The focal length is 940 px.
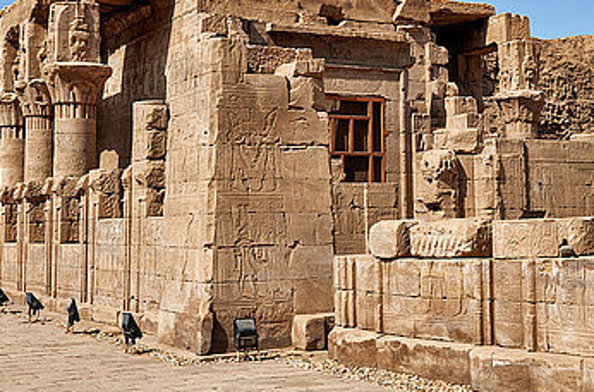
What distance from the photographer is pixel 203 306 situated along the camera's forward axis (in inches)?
398

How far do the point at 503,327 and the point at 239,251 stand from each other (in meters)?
3.58

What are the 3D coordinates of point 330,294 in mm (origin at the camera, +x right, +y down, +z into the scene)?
(383, 1118, 10726)

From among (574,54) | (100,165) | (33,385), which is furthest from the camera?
(574,54)

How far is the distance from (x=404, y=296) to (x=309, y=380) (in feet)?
3.72

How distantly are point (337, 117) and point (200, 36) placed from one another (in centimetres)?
447

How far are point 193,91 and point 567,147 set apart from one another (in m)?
7.50

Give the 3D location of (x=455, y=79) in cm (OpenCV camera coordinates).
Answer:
(327, -239, 1917)

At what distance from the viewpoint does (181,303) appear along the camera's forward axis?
10557 millimetres

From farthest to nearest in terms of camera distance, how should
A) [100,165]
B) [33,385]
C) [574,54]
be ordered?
[574,54], [100,165], [33,385]

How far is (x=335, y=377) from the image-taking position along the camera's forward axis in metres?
8.52

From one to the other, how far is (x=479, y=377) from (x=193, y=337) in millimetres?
3687

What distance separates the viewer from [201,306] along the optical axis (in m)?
10.1

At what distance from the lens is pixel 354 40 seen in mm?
16029

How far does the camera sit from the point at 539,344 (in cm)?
719

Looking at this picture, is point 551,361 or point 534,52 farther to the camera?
point 534,52

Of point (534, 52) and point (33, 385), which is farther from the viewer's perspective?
point (534, 52)

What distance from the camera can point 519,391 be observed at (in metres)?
7.14

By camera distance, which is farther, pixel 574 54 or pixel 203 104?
pixel 574 54

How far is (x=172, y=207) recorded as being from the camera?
36.4 feet

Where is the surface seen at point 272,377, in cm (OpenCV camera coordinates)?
(-22, 164, 863)

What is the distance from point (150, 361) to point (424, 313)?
121 inches

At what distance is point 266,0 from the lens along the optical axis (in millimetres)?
15860
